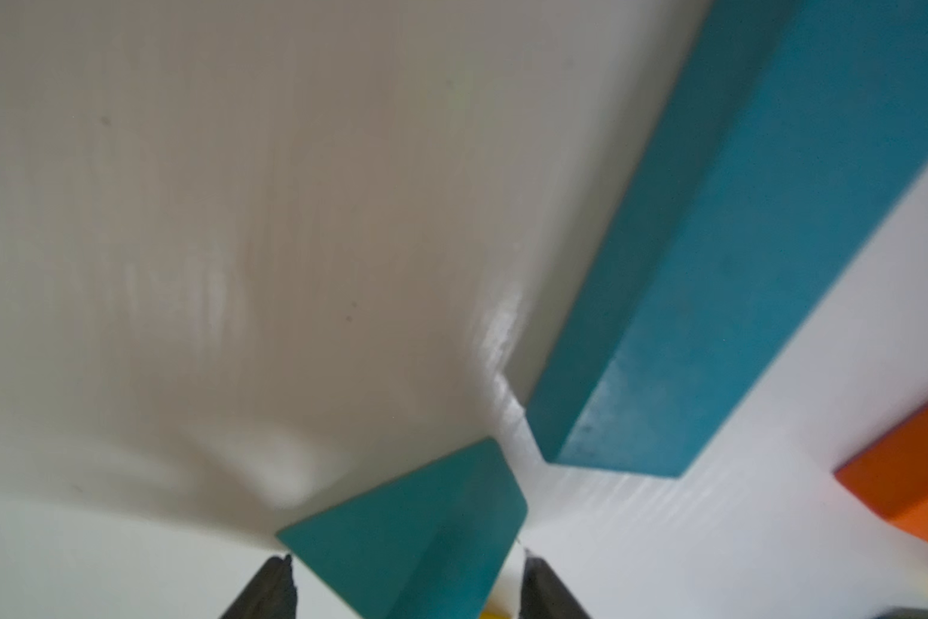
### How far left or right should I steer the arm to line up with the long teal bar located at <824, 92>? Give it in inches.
1.9 in to the right or so.

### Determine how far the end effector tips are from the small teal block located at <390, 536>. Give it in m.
Around 0.018 m to the small teal block located at <390, 536>.

